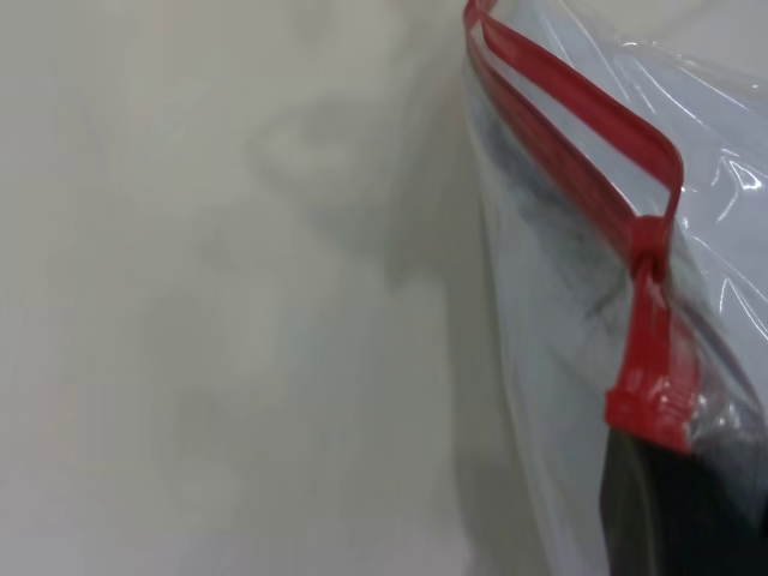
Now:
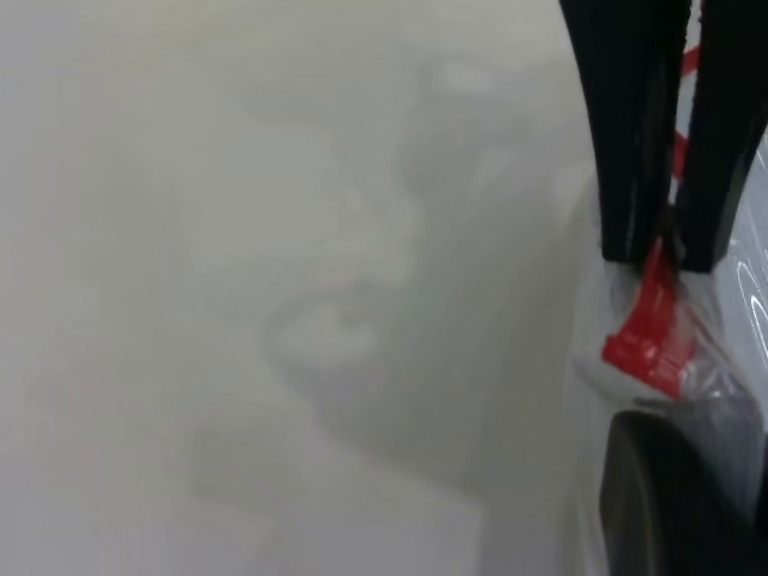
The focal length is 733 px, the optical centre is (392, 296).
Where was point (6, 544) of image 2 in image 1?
[1, 385]
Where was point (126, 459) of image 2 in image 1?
[111, 303]
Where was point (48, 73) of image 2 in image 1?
out of view
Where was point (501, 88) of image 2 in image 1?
out of view
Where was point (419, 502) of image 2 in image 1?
[394, 325]
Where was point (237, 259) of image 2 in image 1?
[204, 117]
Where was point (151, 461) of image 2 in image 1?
[136, 304]
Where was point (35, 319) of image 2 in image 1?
[9, 182]
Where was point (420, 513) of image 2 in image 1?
[395, 334]
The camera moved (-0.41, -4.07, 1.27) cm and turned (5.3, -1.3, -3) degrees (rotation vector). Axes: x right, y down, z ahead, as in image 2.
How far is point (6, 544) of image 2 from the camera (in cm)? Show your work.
In image 1: (1, 385)
Lens distortion: small
Without the rotation = (1, 385) rotated by (-5.3, 1.3, 3) degrees = (11, 433)
Shift in y = 433 - 544 = -111 px
Pixels from centre = 433 - 296 = 137 px
Depth = (focal length × move down - pixels from centre × move ahead) / shift = (733 × (-4.07) - 137 × 1.27) / (-111) = (-2983.31 - 173.99) / (-111) = -3157.3 / (-111) = 28.4 cm
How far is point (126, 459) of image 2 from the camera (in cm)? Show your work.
In image 1: (111, 303)
Lens distortion: small
Without the rotation = (111, 303) rotated by (-5.3, 1.3, 3) degrees = (127, 356)
Shift in y = 356 - 459 = -103 px
Pixels from centre = 356 - 296 = 60 px
Depth = (focal length × move down - pixels from centre × move ahead) / shift = (733 × (-4.07) - 60 × 1.27) / (-103) = (-2983.31 - 76.2) / (-103) = -3059.51 / (-103) = 29.7 cm
